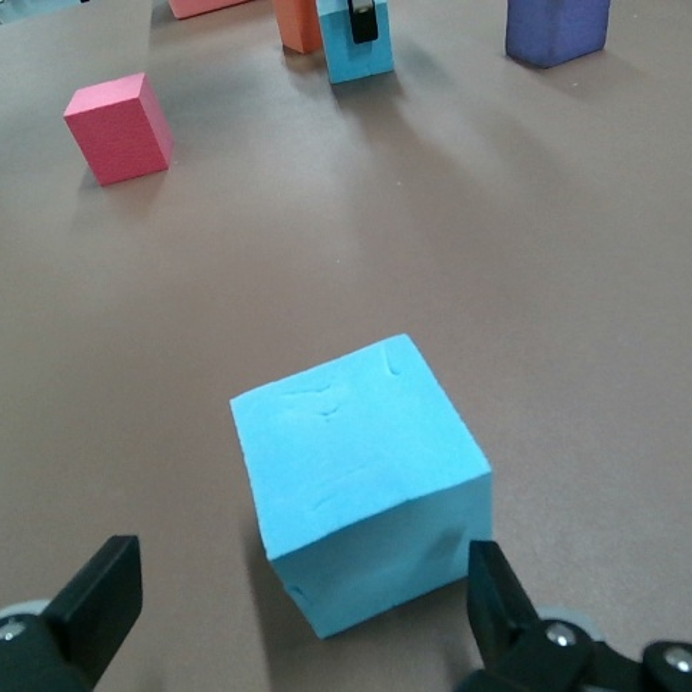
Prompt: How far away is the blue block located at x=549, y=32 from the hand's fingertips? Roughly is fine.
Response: roughly 44 cm

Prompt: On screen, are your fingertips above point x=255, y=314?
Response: no

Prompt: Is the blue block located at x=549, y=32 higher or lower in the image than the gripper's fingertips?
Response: higher

